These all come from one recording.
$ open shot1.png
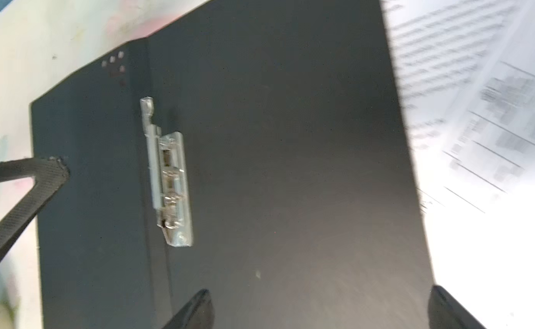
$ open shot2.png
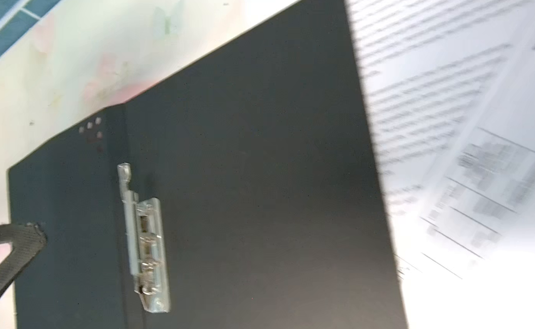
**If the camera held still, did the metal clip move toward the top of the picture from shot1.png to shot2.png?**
No.

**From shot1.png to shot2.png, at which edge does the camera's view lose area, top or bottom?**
Bottom.

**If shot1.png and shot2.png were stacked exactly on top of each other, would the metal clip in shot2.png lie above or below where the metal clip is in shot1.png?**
Below.

